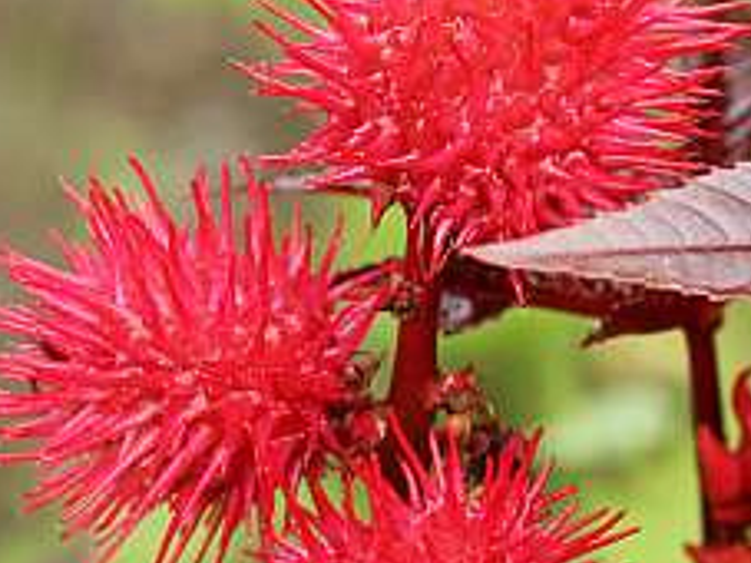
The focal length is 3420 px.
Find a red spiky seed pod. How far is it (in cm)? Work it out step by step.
Pixel: (501, 41)
Endpoints: (269, 94), (726, 1)
Apparent size = √((726 − 269)² + (94 − 1)²) = 466 px
Actual size ≈ 3.1 cm
Depth = focal length × actual size / apparent size = 3420 × 3.1 / 466 = 22.8 cm
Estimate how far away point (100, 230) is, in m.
0.234
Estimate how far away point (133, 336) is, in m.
0.230
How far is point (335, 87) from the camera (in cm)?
22.8
